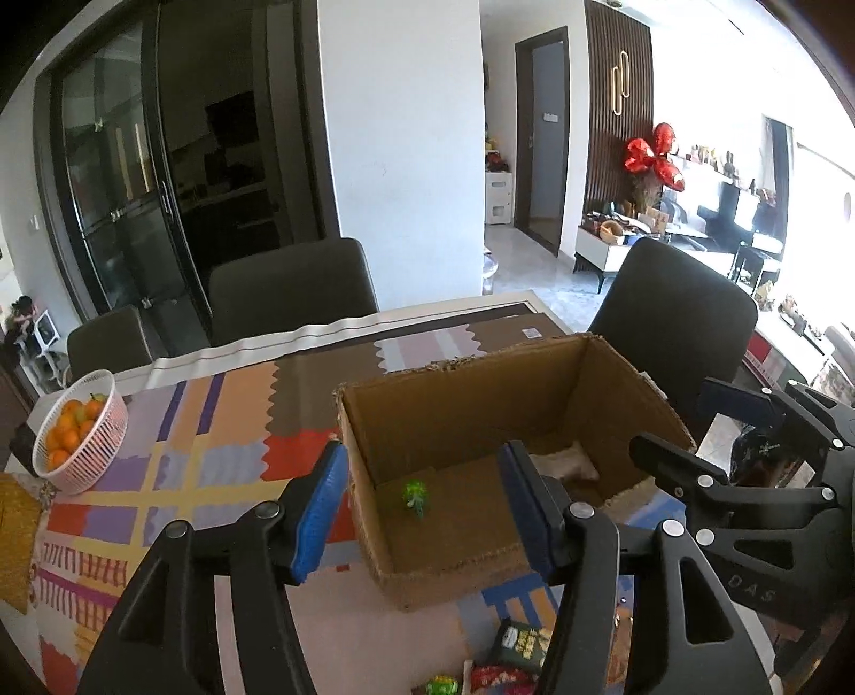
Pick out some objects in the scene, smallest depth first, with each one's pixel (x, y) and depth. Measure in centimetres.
1. green wrapped candy: [414, 495], 28.6 cm
2. brown cardboard box: [433, 521], 29.5 cm
3. black chair: [679, 322], 55.2 cm
4. black chair: [292, 287], 64.8 cm
5. red balloon: [668, 172], 156.8 cm
6. red balloon: [640, 157], 164.3 cm
7. white cabinet: [498, 186], 304.6 cm

